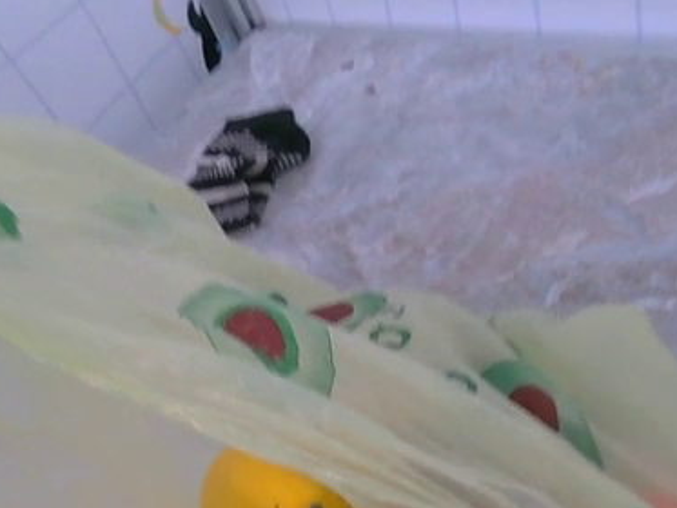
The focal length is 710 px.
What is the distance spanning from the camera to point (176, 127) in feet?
2.261

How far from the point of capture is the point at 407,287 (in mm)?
452

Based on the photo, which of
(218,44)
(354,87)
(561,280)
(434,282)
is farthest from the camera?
(218,44)

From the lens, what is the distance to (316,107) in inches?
24.75

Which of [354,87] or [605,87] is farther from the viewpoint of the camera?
[354,87]

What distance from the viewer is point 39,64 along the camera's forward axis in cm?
65.2

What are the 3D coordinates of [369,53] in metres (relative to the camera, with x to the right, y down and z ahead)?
(0.025, -0.177, 0.659)

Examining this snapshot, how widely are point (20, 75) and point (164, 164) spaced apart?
0.155 meters

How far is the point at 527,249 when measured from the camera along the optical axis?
44.5cm

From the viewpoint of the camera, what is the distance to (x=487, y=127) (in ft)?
1.758

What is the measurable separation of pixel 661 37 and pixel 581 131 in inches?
4.87

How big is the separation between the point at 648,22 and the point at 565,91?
9.3 centimetres

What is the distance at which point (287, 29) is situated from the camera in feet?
2.471

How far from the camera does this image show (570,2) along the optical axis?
0.588 metres

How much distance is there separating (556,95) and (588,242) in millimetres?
146

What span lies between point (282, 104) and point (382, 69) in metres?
0.092

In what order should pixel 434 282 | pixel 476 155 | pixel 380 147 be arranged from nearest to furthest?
pixel 434 282, pixel 476 155, pixel 380 147

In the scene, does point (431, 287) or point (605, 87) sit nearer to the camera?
point (431, 287)

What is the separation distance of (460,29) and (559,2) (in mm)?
86

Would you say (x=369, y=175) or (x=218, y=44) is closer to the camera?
(x=369, y=175)

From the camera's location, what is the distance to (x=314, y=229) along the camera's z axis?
0.520 meters

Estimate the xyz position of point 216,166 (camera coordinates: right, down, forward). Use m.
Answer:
(-0.103, -0.073, 0.597)

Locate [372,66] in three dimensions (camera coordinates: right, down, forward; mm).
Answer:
(28, -162, 644)
